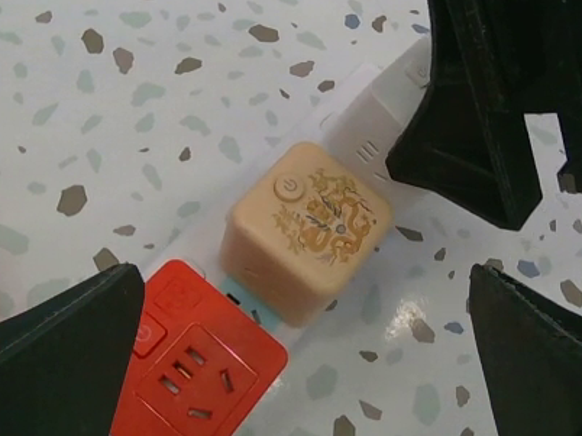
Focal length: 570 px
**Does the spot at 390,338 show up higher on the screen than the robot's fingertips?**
No.

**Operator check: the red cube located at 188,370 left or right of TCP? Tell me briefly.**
Left, judging by the image.

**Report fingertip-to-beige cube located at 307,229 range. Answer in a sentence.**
The gap is 8.6 cm.

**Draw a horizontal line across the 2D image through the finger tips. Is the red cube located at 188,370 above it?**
No.

